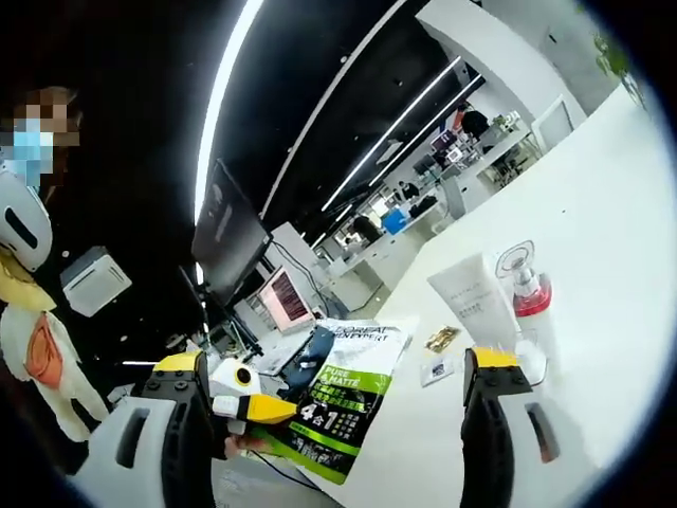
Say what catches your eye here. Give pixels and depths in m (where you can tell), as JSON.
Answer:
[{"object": "red collar", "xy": [535, 307]}, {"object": "green-and-white product box", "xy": [344, 407], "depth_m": 0.142}, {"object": "white squeeze tube", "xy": [473, 298], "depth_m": 0.171}]

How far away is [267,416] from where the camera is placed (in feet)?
0.492

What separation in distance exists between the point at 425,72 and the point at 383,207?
11.041 ft

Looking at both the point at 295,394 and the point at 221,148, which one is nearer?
the point at 295,394

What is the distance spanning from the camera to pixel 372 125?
3.921 metres

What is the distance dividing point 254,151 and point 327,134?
4.425ft

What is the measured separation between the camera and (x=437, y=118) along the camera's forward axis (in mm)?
4711

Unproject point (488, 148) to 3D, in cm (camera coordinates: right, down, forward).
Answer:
(233.0, -162.2, 254.1)

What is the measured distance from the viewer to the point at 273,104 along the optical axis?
214.2 cm

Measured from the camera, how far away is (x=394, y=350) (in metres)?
0.166

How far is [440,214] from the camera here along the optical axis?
2629 millimetres

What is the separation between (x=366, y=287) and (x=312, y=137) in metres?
2.776

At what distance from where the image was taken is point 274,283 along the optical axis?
872 mm

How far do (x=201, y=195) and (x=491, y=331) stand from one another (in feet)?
8.672

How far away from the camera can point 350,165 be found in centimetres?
484.4

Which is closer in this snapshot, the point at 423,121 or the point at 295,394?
the point at 295,394

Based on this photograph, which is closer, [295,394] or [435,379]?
[295,394]

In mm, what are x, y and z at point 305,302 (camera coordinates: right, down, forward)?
(-106, 165, 766)
